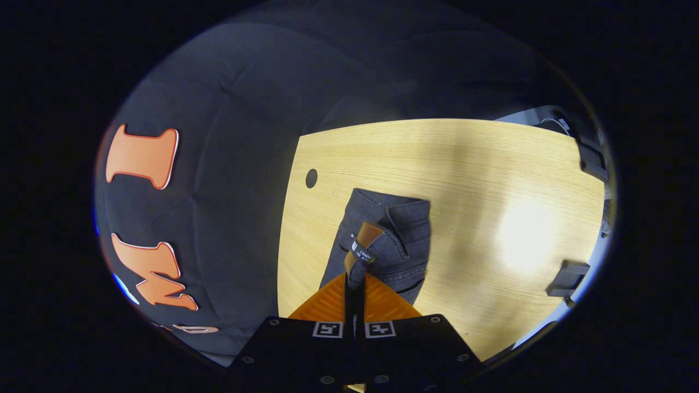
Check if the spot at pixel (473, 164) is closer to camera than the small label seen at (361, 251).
no
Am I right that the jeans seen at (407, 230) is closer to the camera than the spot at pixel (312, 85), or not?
yes
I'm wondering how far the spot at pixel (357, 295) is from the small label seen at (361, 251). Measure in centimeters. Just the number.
4.2
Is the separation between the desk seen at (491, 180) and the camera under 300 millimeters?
yes
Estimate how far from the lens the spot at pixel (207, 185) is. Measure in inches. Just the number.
13.7
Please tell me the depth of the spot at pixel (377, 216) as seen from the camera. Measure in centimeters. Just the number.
29.9
